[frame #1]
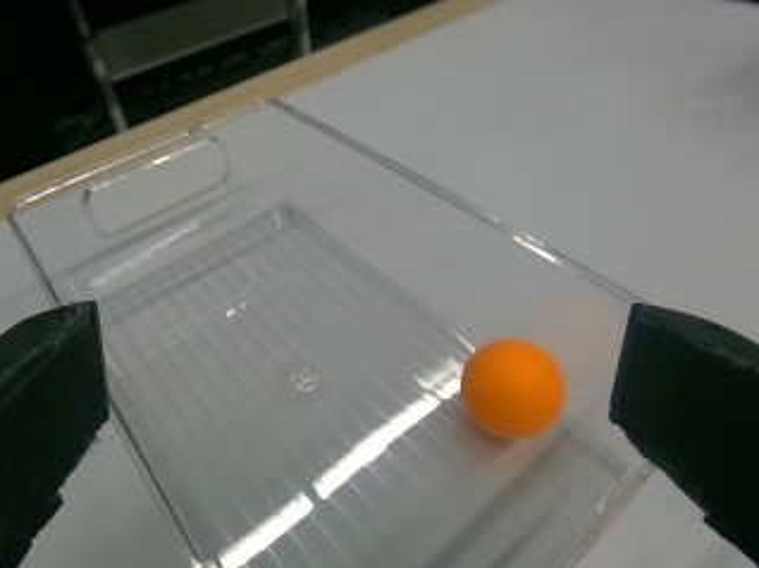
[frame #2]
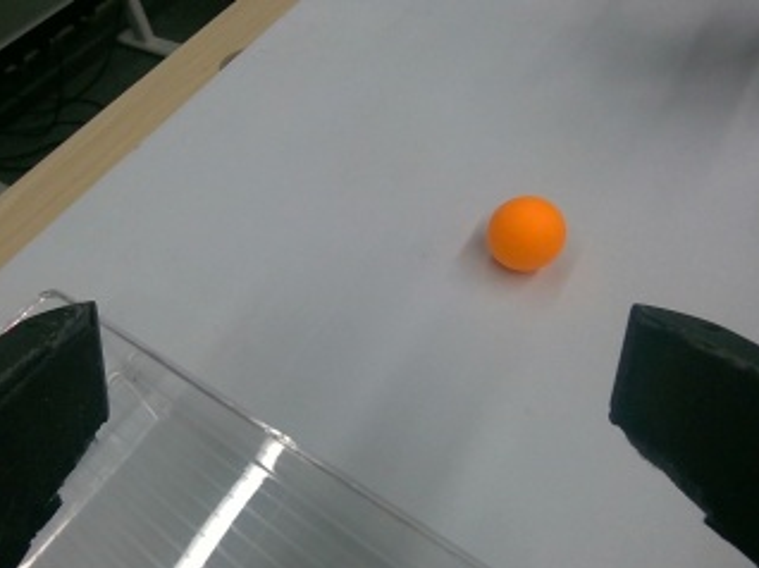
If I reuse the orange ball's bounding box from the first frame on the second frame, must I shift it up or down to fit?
Up.
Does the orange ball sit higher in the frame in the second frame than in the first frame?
Yes.
